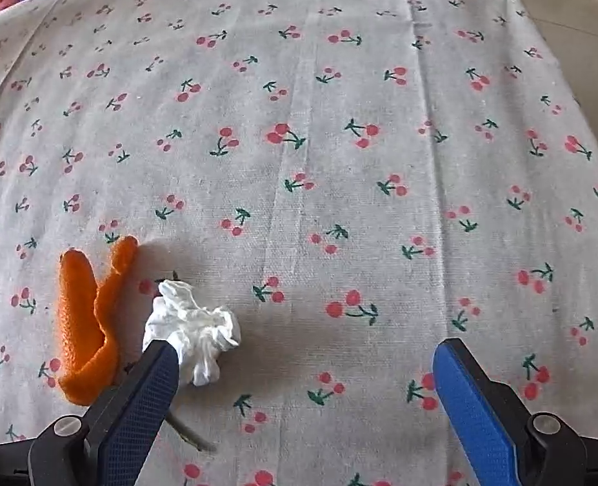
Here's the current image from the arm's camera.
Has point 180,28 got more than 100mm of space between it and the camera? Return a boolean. True
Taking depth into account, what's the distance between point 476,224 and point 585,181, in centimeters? 7.7cm
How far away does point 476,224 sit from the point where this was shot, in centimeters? 15.5cm
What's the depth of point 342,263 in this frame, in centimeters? 15.4cm
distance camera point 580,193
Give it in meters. 0.161m
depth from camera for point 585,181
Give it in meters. 0.164m
